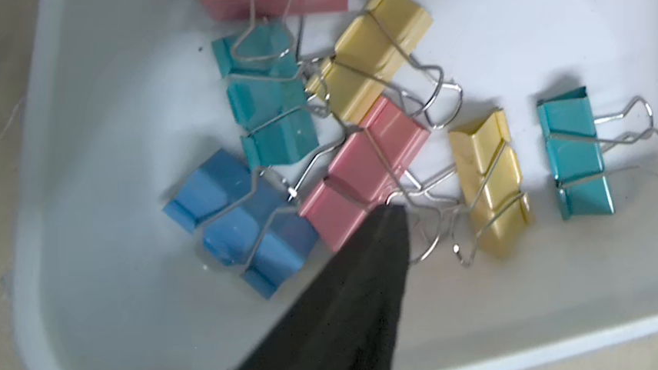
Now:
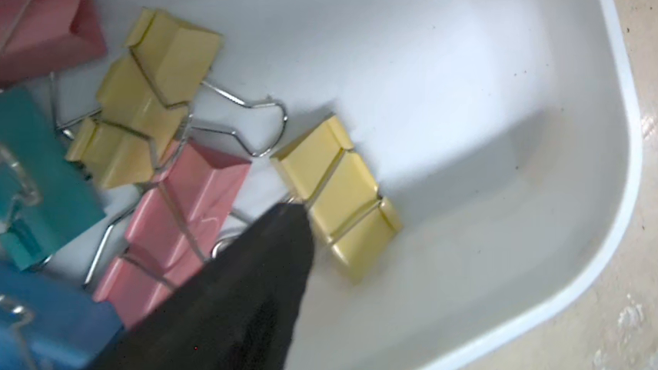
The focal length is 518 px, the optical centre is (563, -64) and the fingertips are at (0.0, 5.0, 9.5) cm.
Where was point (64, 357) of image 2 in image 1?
[273, 253]
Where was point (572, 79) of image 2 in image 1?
out of view
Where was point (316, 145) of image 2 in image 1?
[489, 131]
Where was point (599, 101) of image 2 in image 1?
out of view
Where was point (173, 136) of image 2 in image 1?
[381, 92]
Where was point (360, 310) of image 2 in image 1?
[494, 283]
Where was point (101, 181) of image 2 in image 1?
[337, 114]
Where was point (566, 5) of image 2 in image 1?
out of view
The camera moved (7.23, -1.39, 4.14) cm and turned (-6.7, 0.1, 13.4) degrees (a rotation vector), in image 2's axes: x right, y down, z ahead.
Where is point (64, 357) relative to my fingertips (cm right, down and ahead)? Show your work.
Same point in image 1: (273, 253)
Lens distortion: small
Without the rotation = (273, 253) rotated by (6.7, -0.1, -13.4) degrees = (361, 229)
Disparity in x = 361 - 64 = 297 px
Pixels from centre = 361 - 563 = -202 px
Depth = (focal length * move right - pixels from centre * move ahead) / disparity = (518 * 7.23 - (-202) * 4.14) / 297 = (3745.14 - (-836.28)) / 297 = 4581.42 / 297 = 15.4 cm
Right of the camera: about -14.9 cm
Down from the camera: about 11.8 cm
From the fingertips = (right, down, depth) - fingertips = (-14.9, 11.8, 15.4) - (0.0, 5.0, 9.5) = (-14.9, 6.8, 5.9) cm
Would closing now pinch that exact spot? no
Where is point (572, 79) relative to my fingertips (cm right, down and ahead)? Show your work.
Same point in image 1: out of view, so can't triangulate
Depth: about 21.3 cm
Right of the camera: about 0.4 cm
Down from the camera: about 5.5 cm
From the fingertips = (right, down, depth) - fingertips = (0.4, 5.5, 21.3) - (0.0, 5.0, 9.5) = (0.4, 0.5, 11.8) cm
Would closing now pinch that exact spot? no
